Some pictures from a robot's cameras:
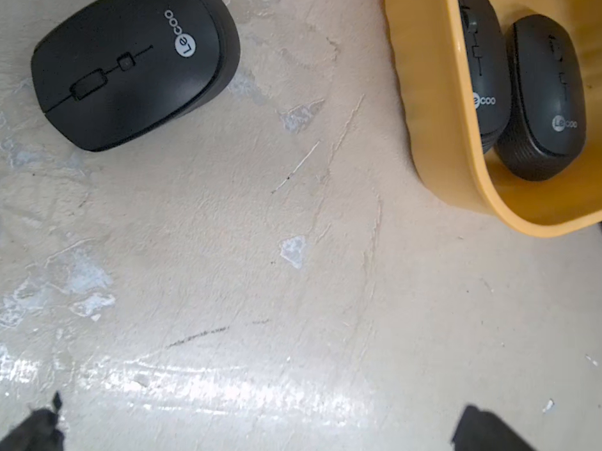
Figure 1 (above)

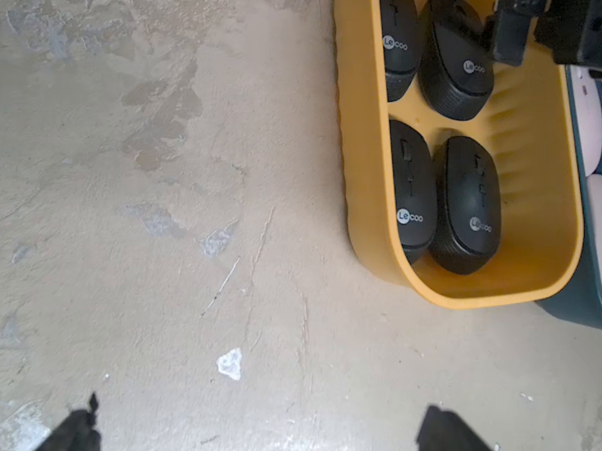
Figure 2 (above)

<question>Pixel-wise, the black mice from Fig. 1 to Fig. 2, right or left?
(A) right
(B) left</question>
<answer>(A)</answer>
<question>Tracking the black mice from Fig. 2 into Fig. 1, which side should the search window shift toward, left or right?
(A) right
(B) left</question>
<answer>(B)</answer>
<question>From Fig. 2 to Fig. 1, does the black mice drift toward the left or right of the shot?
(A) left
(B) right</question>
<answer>(A)</answer>
